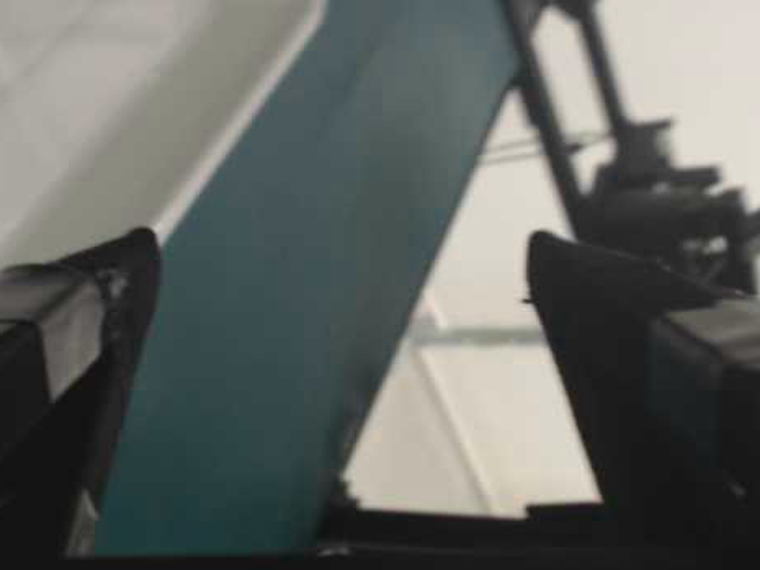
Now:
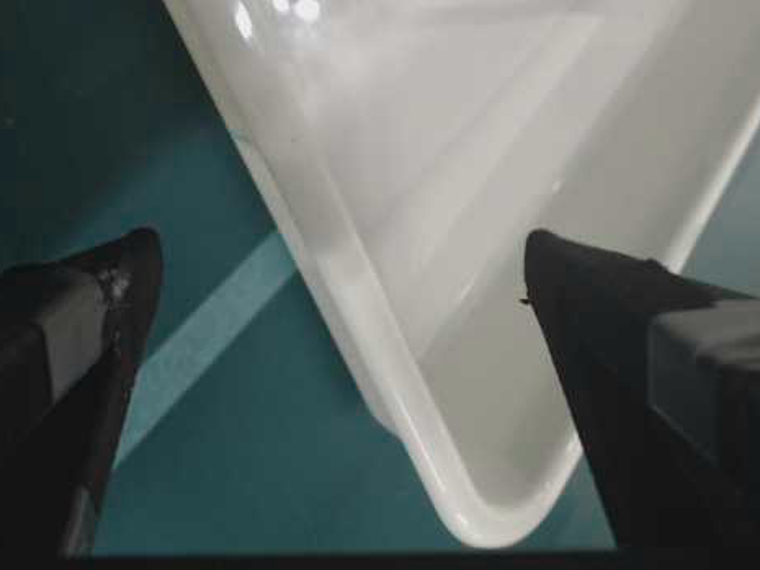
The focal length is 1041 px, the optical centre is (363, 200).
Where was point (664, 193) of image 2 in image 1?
[161, 171]
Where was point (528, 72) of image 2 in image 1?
[28, 81]
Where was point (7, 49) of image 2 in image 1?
out of view
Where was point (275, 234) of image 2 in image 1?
out of view
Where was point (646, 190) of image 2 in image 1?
[148, 170]
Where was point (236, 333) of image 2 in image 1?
out of view
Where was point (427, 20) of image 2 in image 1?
out of view
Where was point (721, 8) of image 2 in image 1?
[241, 14]
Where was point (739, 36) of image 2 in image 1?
[249, 37]
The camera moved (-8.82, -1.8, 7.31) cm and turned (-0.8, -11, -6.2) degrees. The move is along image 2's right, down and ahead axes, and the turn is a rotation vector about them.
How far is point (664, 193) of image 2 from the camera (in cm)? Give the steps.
Same point in image 1: (161, 171)
Lens distortion: small
Corrected for the turn = (161, 171) rotated by (0.8, 11, 6.2) degrees = (368, 147)
Shift in x = 368 - 664 = -296 px
Pixels from centre = 368 - 363 = 5 px
Depth = (focal length · move right - pixels from centre · move ahead) / shift = (1041 · (-8.82) - 5 · 7.31) / (-296) = (-9181.62 - 36.55) / (-296) = -9218.17 / (-296) = 31.1 cm
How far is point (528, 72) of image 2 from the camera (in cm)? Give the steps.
Same point in image 1: (28, 81)
Lens distortion: small
Corrected for the turn = (28, 81) rotated by (0.8, 11, 6.2) degrees = (252, 48)
Shift in x = 252 - 528 = -276 px
Pixels from centre = 252 - 363 = -111 px
Depth = (focal length · move right - pixels from centre · move ahead) / shift = (1041 · (-8.82) - (-111) · 7.31) / (-276) = (-9181.62 - (-811.41)) / (-276) = -8370.21 / (-276) = 30.3 cm
